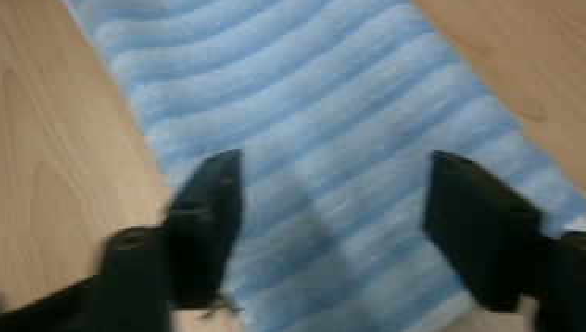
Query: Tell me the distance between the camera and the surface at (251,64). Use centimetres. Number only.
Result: 17.5
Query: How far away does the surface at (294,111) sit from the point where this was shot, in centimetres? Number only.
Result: 16.6
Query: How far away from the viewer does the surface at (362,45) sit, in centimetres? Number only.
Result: 17.4
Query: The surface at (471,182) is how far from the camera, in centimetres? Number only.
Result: 7.9
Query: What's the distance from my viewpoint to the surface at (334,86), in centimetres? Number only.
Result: 16.9
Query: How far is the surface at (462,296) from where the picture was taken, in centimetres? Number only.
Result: 14.2
